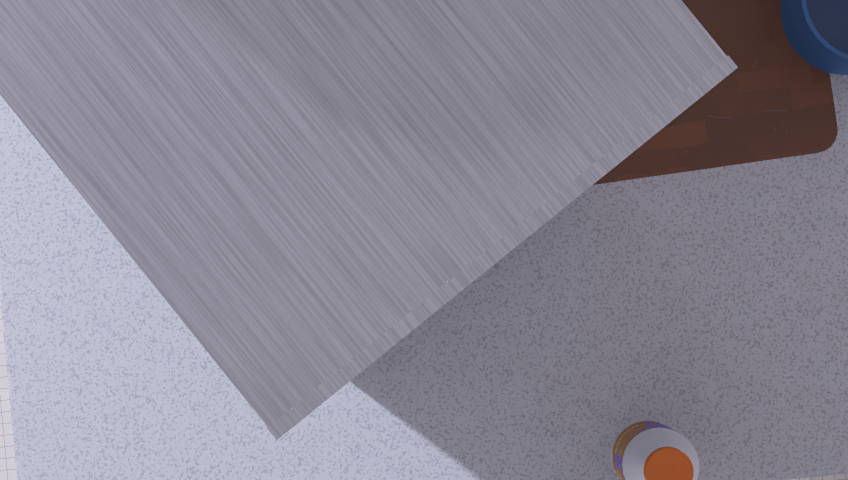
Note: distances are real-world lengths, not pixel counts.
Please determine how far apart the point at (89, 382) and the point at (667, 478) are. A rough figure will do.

About 0.4 metres.

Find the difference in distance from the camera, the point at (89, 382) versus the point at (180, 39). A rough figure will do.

About 0.7 metres.

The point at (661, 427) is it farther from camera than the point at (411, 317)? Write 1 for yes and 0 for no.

1

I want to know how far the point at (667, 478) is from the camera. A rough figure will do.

About 1.3 metres.

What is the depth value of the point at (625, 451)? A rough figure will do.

About 1.4 metres.

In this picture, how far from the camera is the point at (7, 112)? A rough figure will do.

About 1.5 metres.

